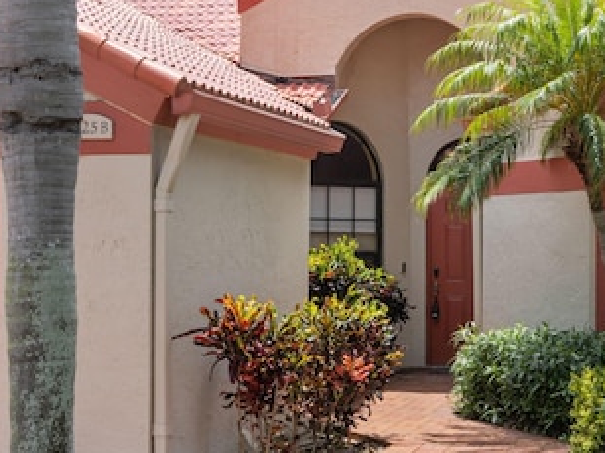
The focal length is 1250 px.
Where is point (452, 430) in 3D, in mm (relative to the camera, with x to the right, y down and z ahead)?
(1452, 1976, 12091)

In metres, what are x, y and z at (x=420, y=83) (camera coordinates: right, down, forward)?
(1.64, -1.98, 17.29)

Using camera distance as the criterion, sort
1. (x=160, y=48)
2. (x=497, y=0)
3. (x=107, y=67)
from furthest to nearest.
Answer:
(x=497, y=0) > (x=160, y=48) > (x=107, y=67)

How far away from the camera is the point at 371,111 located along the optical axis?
17.3 meters

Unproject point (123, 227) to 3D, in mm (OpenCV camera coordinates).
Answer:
(-1254, 6, 8839)

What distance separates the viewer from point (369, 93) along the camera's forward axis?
17341 millimetres

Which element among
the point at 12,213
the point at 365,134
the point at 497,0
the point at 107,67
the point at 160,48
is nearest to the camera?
the point at 12,213

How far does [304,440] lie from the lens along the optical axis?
11.3 meters

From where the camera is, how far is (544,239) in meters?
13.5

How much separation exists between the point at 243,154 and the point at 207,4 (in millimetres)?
7351

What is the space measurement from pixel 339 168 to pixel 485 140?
5307 mm

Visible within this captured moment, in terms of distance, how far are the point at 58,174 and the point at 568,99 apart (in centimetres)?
712

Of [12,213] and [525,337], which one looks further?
[525,337]

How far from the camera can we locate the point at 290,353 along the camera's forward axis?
30.1ft

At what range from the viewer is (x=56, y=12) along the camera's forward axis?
217 inches

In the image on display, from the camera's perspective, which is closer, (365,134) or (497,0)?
(497,0)

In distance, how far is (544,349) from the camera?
473 inches

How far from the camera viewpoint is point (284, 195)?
1145 cm

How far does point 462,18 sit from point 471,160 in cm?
315

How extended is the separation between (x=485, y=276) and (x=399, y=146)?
3685 millimetres

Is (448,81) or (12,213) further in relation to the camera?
(448,81)

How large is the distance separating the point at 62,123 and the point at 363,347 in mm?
5863

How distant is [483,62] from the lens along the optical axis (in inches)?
495
